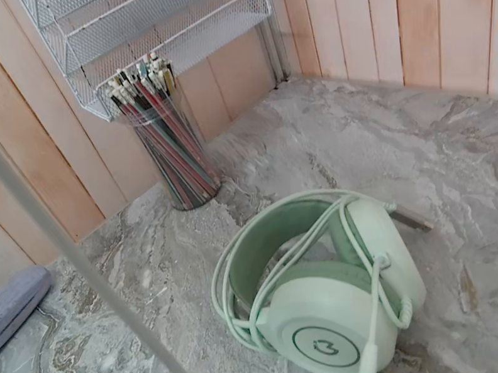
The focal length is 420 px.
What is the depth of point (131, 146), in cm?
76.9
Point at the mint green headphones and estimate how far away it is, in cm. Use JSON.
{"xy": [329, 312], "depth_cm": 28.9}
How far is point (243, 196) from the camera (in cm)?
59.9
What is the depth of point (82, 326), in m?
0.519
